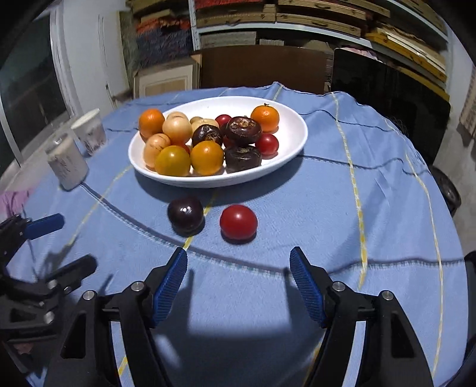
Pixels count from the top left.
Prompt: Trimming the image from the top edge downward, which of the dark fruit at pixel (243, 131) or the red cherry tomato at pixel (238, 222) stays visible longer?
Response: the red cherry tomato

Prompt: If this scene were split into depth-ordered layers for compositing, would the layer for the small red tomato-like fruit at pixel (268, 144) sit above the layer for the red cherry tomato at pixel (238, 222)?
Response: no

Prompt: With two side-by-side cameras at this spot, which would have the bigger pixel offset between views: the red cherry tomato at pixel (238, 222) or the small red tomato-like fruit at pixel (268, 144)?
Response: the red cherry tomato

